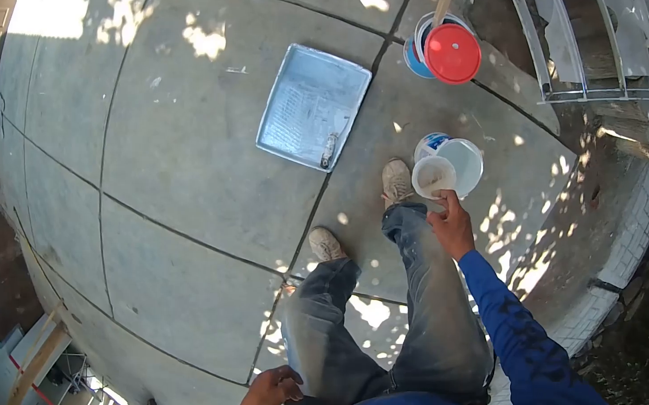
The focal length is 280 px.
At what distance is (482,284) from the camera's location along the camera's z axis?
402 millimetres

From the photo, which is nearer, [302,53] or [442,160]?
[442,160]

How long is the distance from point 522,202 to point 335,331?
0.95m

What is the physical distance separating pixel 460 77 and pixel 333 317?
2.344 feet

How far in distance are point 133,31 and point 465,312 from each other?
1.43 metres

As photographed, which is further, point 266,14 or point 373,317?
point 373,317

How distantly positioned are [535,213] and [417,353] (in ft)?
3.07

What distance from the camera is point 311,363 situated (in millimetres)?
514

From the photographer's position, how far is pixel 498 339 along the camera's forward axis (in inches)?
13.43

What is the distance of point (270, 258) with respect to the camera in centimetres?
105.7

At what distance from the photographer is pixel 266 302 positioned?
1.16 metres

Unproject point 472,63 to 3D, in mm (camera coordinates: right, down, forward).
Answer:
(411, -394, 617)

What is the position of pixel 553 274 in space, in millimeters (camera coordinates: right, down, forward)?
(1282, 429, 1110)

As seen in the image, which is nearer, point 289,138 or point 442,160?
point 442,160

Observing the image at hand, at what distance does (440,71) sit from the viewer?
2.085ft

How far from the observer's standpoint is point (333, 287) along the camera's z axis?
0.78m

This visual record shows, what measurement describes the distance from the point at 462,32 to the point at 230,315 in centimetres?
146.4

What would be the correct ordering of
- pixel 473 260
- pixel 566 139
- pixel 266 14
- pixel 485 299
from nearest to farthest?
pixel 485 299, pixel 473 260, pixel 266 14, pixel 566 139

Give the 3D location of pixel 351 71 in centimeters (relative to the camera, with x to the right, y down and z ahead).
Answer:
(7.9, -41.5, 79.3)

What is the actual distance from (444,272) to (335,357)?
0.962 feet

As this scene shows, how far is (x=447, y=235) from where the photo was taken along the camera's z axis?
0.47 metres

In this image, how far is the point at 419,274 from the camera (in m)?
0.56

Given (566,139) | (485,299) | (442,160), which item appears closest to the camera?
(485,299)
